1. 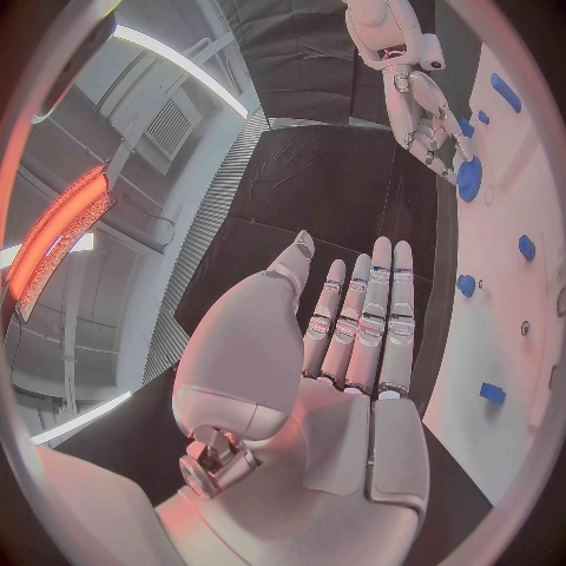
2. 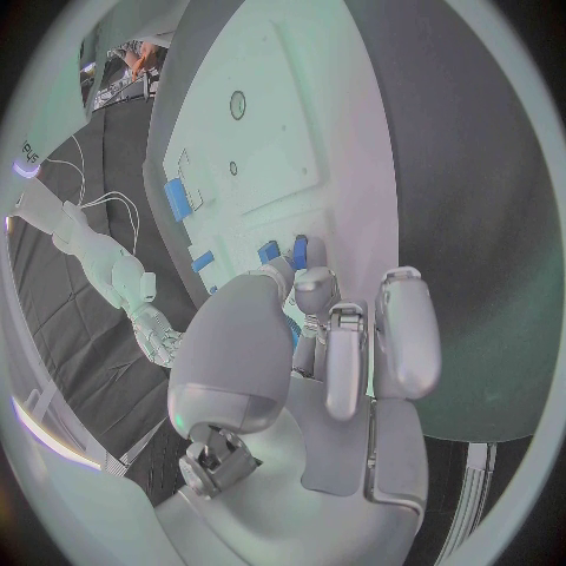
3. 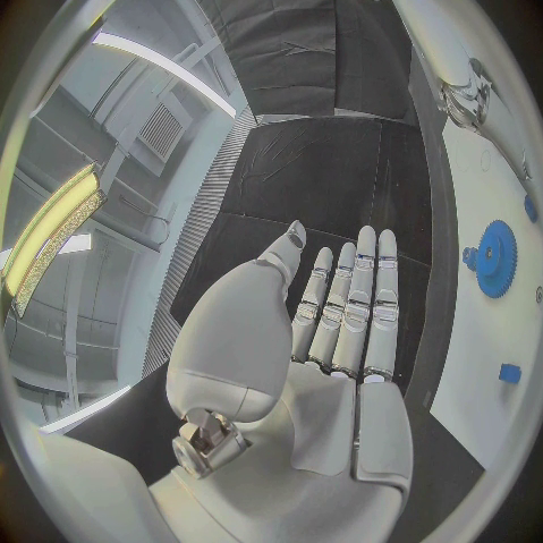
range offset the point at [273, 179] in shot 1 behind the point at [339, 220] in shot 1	0.2 m
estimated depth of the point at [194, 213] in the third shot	1.4 m
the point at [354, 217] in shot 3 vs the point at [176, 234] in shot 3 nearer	the point at [354, 217] in shot 3
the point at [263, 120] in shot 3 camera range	1.2 m
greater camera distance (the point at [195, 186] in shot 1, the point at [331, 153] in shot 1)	the point at [195, 186] in shot 1
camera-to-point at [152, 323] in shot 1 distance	1.3 m
